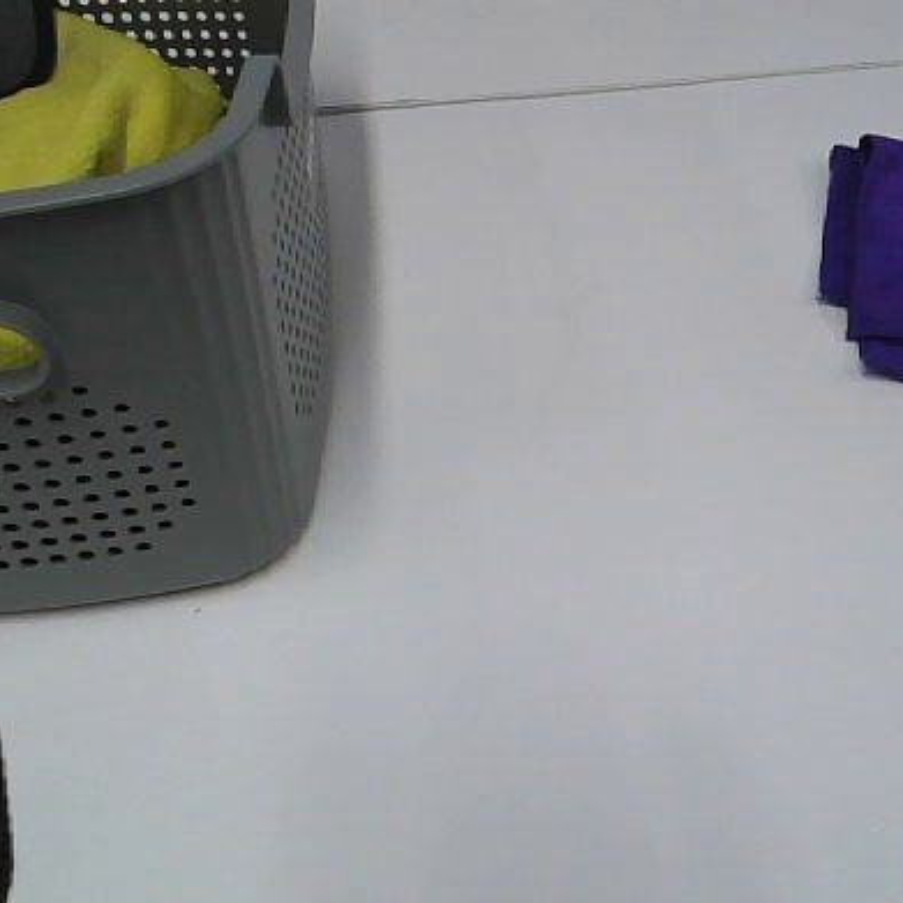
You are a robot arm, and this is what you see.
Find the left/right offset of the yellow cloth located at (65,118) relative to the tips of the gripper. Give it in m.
left by 0.161

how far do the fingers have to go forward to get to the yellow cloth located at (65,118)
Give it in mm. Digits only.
394

